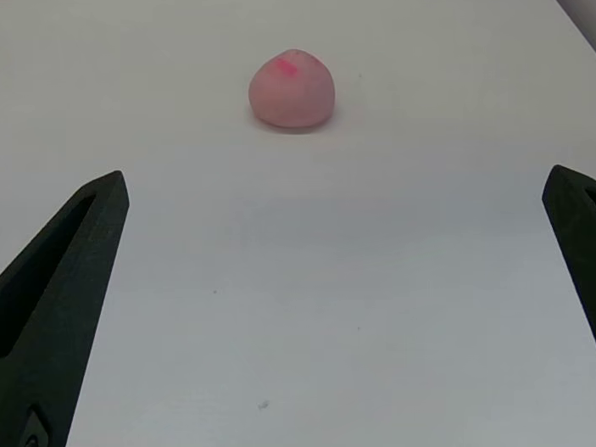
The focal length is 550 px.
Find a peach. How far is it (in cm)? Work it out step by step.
Position in the image: (292, 88)
Endpoints: (248, 90), (335, 90)
Apparent size = 335 - 248 = 87 px
Physical size ≈ 6.5 cm
Distance = focal length · physical size / apparent size = 550 · 6.5 / 87 = 41.1 cm
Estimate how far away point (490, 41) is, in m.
0.516
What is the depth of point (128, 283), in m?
0.324
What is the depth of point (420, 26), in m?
0.539
